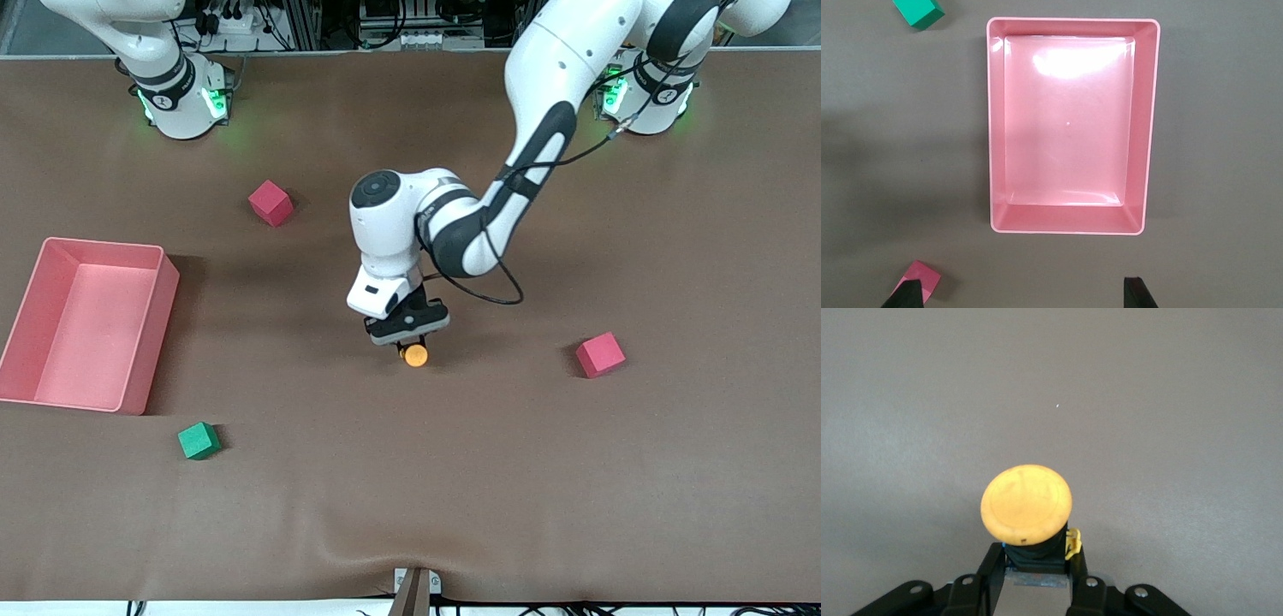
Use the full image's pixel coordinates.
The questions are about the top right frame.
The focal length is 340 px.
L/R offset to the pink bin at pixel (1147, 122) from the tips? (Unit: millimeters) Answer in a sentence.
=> The left-right offset of the pink bin at pixel (1147, 122) with respect to the end effector is 164 millimetres to the right.
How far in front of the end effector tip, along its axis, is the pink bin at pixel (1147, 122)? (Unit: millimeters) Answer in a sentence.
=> Looking down the gripper's axis, the fingertips are behind the pink bin at pixel (1147, 122) by 347 millimetres.
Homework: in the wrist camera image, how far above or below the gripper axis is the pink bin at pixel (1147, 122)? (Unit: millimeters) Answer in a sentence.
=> Seen from the wrist camera, the pink bin at pixel (1147, 122) sits off the gripper axis vertically, at 73 millimetres up.
